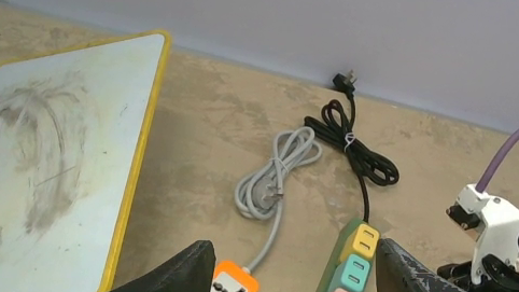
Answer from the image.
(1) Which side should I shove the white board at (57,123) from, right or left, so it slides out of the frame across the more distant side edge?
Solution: left
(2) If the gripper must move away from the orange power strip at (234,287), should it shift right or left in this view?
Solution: right
